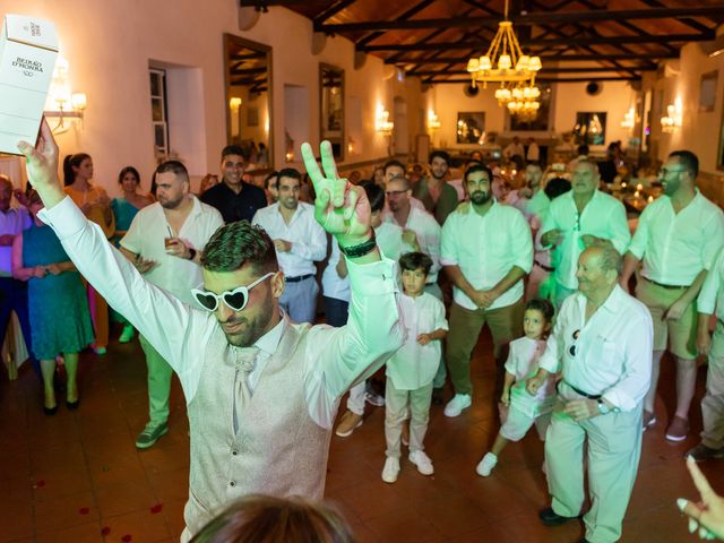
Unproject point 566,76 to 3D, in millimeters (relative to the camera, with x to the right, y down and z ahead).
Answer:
(8019, -7663, 25922)

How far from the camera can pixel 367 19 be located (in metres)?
13.7

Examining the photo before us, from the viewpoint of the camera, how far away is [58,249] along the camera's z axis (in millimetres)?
4492

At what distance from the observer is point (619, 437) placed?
9.61 feet

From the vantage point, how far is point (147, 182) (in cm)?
739

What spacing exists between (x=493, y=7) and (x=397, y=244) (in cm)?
1403

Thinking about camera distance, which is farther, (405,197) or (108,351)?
(108,351)

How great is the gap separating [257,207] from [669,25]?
12.4 m

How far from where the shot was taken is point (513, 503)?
3523 mm

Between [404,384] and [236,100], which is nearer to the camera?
[404,384]

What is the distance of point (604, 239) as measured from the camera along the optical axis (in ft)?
14.6

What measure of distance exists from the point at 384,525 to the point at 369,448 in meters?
0.82

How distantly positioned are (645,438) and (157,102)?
657cm

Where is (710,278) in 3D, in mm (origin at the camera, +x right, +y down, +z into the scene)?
(2032, 43, 3844)

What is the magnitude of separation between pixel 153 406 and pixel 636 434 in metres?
2.82

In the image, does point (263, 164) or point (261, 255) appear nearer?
point (261, 255)

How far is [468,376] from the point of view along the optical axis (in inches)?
186

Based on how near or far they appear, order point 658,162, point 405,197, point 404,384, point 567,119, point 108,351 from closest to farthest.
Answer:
point 404,384 < point 405,197 < point 108,351 < point 658,162 < point 567,119

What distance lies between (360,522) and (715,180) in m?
10.9

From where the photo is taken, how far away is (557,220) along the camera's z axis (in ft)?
15.8

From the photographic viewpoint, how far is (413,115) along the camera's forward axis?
22.8 m

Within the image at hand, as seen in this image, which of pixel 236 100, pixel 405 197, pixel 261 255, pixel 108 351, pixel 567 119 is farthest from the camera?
pixel 567 119

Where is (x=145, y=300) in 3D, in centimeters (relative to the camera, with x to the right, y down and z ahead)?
(-60, 8, 182)
